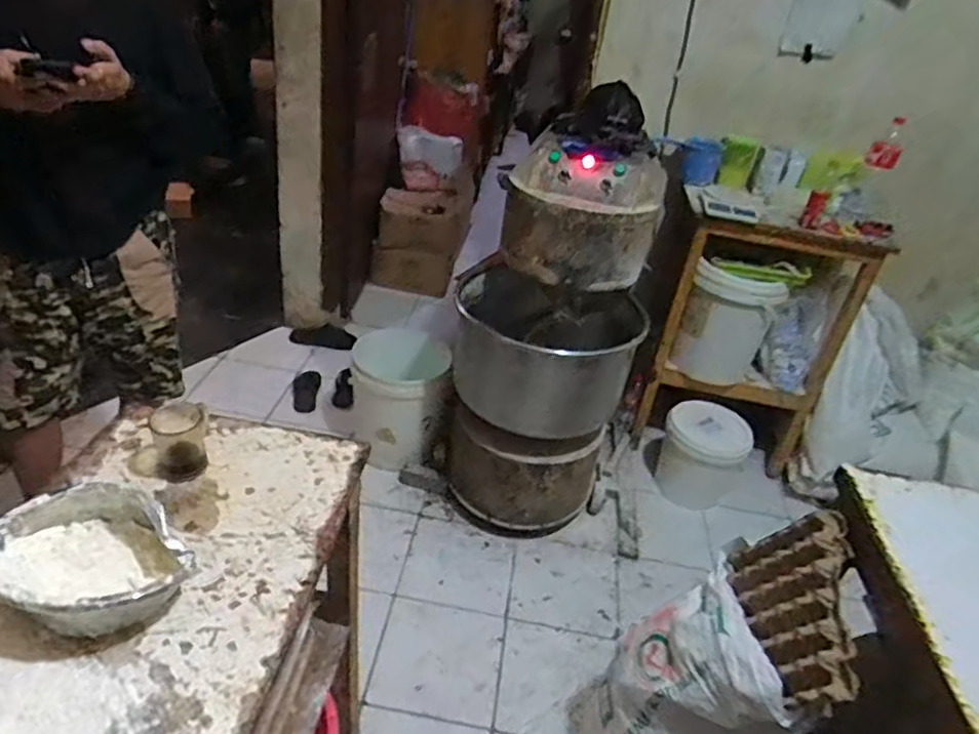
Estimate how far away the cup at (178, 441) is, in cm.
93.5
